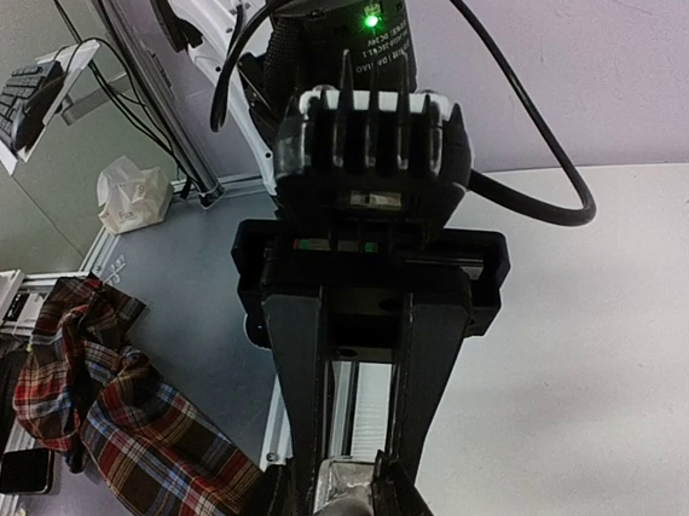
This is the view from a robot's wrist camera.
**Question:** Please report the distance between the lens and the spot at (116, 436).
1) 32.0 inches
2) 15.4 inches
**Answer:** 2) 15.4 inches

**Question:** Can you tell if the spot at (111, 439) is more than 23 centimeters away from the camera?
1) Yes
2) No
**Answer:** 1) Yes

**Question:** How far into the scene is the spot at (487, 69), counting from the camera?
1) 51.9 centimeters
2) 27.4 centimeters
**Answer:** 1) 51.9 centimeters

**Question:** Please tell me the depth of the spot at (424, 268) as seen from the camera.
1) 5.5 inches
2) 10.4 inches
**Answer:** 1) 5.5 inches

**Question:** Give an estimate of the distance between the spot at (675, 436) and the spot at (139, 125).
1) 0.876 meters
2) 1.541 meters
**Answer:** 1) 0.876 meters

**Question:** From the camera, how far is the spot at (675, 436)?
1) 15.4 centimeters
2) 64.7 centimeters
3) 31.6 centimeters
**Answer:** 3) 31.6 centimeters

